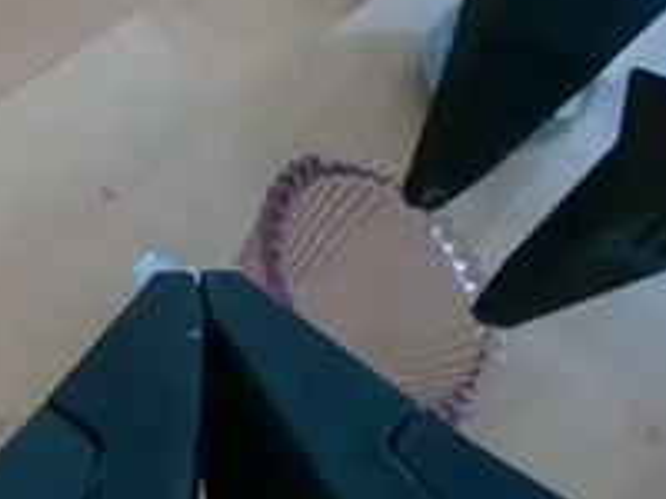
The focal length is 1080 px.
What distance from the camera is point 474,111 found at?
26.2 centimetres

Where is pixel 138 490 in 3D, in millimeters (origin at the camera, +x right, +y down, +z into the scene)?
(-11, 14, 63)

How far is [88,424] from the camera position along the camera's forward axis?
71 mm

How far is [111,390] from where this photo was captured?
76 mm

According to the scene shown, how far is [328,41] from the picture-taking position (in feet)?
1.33

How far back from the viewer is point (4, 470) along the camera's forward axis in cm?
6.4

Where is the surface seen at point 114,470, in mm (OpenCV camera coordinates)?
(-13, 13, 65)

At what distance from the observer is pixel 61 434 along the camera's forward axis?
0.07 meters

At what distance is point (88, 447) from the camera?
0.223 feet

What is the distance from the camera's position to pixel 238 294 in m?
0.10

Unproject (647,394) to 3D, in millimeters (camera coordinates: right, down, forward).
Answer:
(109, 51, 433)

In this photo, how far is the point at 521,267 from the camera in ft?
0.80
